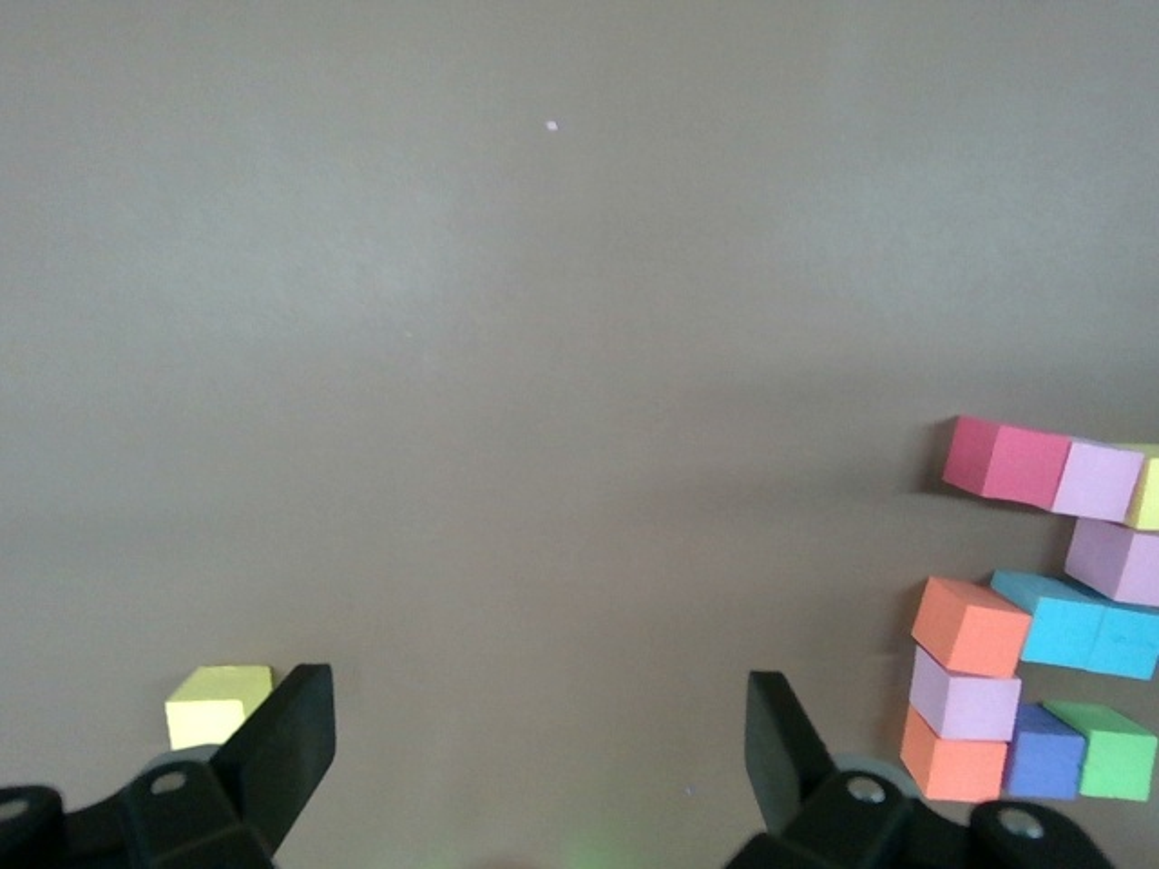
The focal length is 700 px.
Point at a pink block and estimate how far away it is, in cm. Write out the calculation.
Location: (964, 706)
Endpoints: (949, 738), (969, 676)
Apparent span = sqrt((969 - 949)^2 + (738 - 676)^2) = 65 px
Real span: about 5.8 cm
Distance = focal length * real span / apparent span = 700 * 5.8 / 65 = 62.5 cm
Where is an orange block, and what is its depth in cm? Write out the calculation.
Location: (967, 625)
Endpoints: (957, 672), (983, 587)
Apparent span = sqrt((983 - 957)^2 + (672 - 587)^2) = 89 px
Real span: about 7.9 cm
Distance = focal length * real span / apparent span = 700 * 7.9 / 89 = 62.1 cm
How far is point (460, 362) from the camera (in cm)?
58.9
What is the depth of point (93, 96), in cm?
54.2
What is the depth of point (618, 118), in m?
0.556
